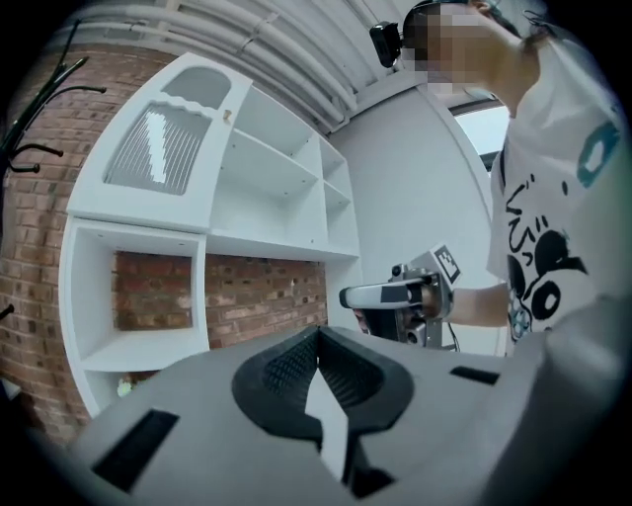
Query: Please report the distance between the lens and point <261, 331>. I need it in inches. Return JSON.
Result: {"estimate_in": 23.9}
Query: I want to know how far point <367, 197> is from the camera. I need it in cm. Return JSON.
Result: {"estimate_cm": 111.5}
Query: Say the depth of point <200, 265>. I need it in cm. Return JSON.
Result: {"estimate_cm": 24.8}
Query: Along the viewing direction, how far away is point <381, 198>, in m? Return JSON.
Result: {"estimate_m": 1.038}
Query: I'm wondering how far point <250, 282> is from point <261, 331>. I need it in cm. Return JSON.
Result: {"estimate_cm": 23.1}
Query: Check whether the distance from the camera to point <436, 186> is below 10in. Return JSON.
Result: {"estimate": false}
